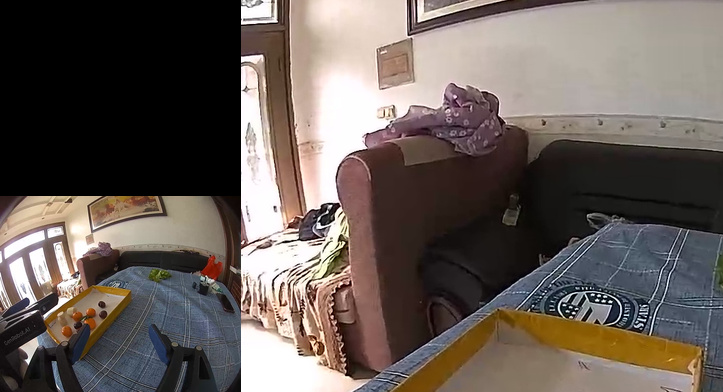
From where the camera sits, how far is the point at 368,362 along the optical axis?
1.601 meters

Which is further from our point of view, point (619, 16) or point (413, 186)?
point (619, 16)

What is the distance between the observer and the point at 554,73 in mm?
1994

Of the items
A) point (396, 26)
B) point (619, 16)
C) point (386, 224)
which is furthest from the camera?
point (396, 26)

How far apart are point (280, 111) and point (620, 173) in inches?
104.32

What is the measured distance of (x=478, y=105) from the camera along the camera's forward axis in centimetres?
161.2

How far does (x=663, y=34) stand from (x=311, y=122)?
2542 mm

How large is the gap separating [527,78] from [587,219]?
83.3 cm

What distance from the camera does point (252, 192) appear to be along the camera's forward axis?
9.532ft

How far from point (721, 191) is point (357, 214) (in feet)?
4.361

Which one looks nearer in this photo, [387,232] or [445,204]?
[387,232]

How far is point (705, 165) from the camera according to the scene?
4.860 ft

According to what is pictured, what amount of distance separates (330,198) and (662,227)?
9.263 ft

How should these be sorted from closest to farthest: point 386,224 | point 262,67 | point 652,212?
point 386,224 → point 652,212 → point 262,67

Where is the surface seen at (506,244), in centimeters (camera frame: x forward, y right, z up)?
(158.4, 9.3, -18.2)

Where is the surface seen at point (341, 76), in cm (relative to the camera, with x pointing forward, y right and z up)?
(283.7, -100.0, 88.8)

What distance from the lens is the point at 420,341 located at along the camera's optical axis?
1.570 m

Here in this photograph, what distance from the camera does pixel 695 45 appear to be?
1.588 m

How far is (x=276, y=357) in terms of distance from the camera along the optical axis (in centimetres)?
183.1

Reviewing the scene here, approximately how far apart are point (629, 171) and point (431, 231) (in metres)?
0.819

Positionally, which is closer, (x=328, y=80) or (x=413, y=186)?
(x=413, y=186)

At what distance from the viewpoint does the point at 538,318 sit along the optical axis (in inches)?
16.87

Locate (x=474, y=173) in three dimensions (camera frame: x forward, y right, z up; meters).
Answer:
(1.706, -0.031, 0.091)
